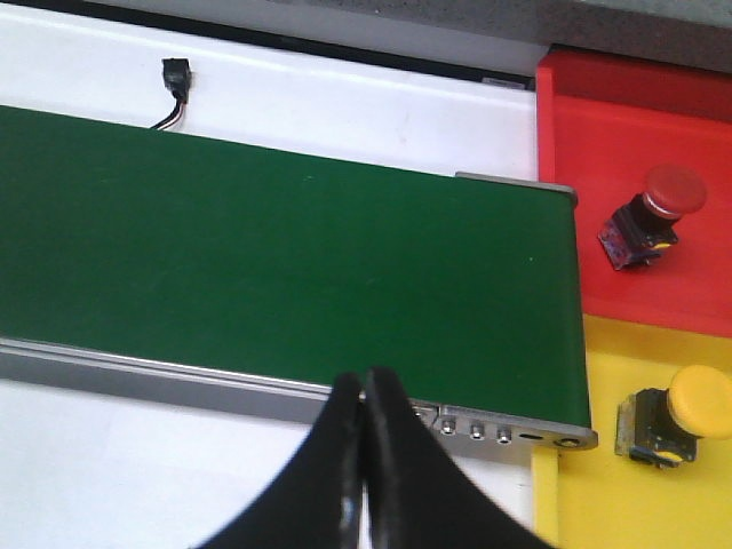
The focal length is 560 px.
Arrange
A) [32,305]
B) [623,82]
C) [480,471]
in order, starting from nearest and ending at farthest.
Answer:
[32,305] < [480,471] < [623,82]

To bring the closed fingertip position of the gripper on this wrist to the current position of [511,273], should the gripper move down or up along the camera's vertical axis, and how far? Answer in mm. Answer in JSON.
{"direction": "up", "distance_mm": 25}

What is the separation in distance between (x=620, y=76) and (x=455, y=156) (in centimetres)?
15.8

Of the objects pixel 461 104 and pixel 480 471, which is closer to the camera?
pixel 480 471

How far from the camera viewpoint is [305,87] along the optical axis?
19.21 inches

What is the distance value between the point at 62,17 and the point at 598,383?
537 millimetres

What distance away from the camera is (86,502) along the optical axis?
12.13 inches

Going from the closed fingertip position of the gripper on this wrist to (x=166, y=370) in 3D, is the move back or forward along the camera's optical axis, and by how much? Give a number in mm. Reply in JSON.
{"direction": "forward", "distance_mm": 167}

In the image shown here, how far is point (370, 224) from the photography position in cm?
33.3

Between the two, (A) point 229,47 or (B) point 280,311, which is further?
(A) point 229,47

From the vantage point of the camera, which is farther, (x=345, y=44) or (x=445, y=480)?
(x=345, y=44)

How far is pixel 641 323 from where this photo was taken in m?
0.356

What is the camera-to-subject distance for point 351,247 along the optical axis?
1.065 feet

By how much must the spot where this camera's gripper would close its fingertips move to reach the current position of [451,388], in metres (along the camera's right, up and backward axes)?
(0.042, -0.033, -0.170)

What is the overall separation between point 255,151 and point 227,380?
147mm

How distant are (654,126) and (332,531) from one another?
1.717 ft

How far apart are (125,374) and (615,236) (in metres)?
0.332

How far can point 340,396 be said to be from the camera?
0.099m

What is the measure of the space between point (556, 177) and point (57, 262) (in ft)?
1.179

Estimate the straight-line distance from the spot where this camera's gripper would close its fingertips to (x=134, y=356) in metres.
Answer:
0.204

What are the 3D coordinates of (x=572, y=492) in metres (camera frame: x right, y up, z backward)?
(0.122, -0.134, -0.329)

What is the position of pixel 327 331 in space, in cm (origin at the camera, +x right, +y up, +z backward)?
(-1.8, -3.7, -29.7)

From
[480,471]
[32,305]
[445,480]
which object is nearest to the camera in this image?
[445,480]

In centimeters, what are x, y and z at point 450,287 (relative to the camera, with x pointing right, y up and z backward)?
(4.9, -1.5, -31.6)

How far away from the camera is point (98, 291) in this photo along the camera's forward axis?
0.298 m

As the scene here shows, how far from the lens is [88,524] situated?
303mm

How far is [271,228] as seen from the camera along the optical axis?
327 millimetres
